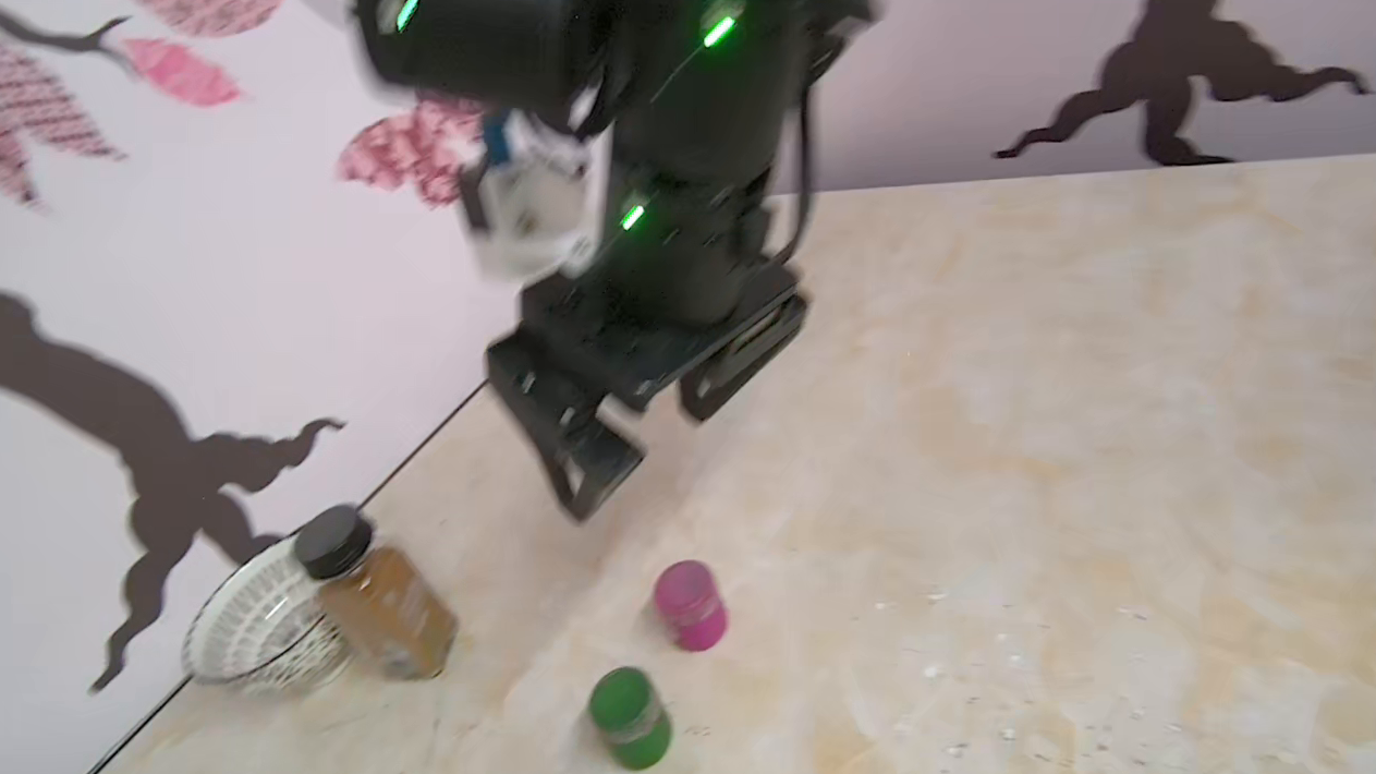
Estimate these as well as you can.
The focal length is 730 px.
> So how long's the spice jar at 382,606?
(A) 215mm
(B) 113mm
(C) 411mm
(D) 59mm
B
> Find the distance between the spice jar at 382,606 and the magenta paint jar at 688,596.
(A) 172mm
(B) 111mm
A
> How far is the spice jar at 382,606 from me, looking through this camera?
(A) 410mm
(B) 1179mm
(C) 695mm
A
